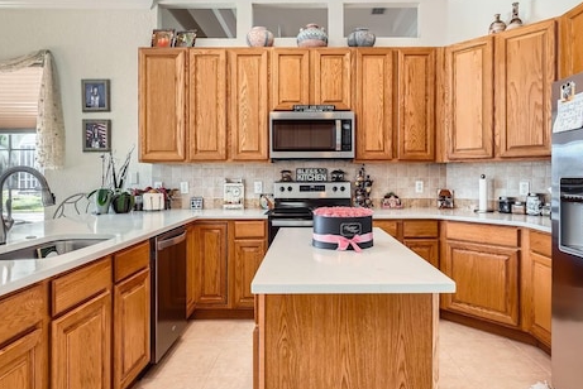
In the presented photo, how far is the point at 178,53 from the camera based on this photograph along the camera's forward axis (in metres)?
3.36

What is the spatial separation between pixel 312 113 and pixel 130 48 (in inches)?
74.2

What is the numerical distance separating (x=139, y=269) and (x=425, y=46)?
3.15 m

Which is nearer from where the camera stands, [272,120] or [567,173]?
[567,173]

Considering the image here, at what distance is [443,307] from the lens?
10.1ft

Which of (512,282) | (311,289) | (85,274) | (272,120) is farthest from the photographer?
(272,120)

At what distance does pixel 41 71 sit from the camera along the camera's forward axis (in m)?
3.59

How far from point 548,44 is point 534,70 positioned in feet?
0.64

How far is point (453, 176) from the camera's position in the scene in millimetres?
3572

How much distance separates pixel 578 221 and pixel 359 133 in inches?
72.7

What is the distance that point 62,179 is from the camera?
12.1ft

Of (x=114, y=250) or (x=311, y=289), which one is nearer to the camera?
(x=311, y=289)

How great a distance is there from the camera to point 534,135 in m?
2.72

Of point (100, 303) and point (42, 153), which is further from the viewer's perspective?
point (42, 153)

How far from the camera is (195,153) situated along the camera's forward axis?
3.41m

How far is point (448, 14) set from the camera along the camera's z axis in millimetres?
3491

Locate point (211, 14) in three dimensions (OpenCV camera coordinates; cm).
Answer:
(-84, -191, 395)

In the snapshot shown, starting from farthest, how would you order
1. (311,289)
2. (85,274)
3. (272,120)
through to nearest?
(272,120) > (85,274) > (311,289)

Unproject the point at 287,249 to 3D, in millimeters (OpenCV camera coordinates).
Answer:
(-13, 232, 1599)

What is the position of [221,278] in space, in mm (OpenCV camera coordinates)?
(-576, 700, 3185)

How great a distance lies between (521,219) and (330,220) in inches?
78.7

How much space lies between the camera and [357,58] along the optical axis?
3.30 metres

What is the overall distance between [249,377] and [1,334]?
4.76 feet
